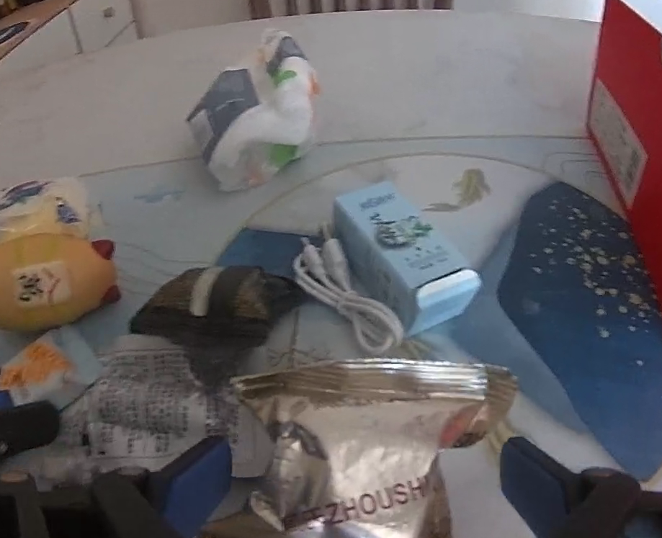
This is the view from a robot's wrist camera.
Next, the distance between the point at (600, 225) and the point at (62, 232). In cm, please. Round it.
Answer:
30
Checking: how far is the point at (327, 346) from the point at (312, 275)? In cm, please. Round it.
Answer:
4
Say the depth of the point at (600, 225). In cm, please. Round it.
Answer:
27
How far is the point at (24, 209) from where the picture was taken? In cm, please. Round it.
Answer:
27
